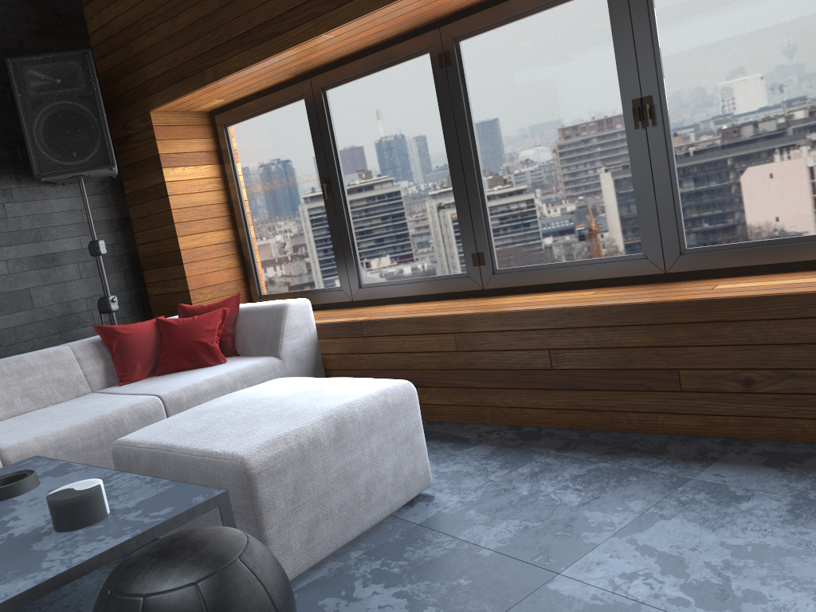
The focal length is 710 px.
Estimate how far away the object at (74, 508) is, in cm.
172.4
